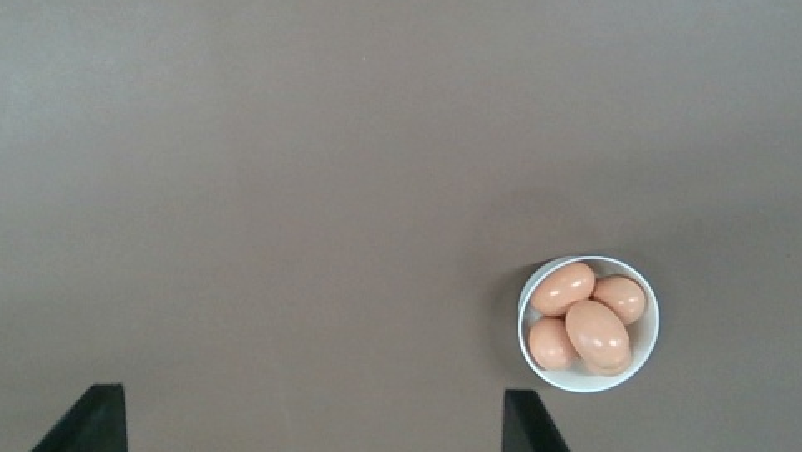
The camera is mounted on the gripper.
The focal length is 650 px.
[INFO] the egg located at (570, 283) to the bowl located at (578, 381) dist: 8.5 cm
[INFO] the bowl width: 11.5 cm
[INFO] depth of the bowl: 54.2 cm
